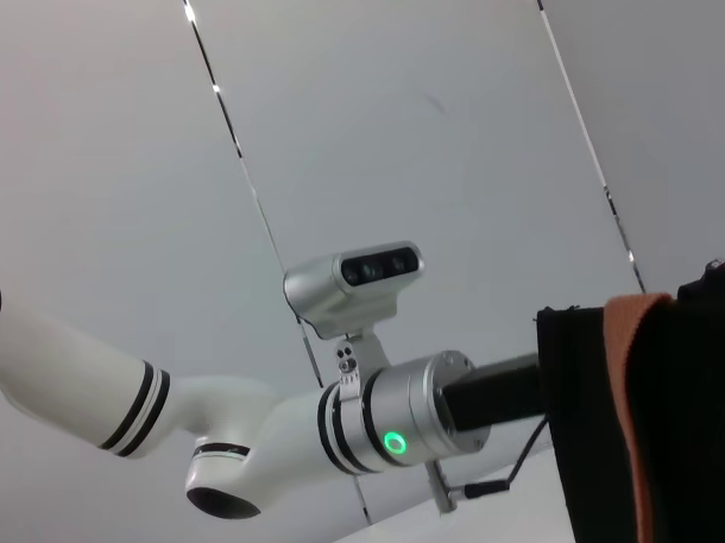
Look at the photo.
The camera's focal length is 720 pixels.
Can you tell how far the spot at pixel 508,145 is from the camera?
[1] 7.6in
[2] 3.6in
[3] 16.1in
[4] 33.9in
4
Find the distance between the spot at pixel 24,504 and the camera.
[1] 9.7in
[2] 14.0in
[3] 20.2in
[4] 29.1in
4
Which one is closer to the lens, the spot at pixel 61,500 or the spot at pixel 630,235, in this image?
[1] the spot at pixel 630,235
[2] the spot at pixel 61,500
2
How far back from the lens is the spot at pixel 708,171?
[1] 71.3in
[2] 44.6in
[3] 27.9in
3
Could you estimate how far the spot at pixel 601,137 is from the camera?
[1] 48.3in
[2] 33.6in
2
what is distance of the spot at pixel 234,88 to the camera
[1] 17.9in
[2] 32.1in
2
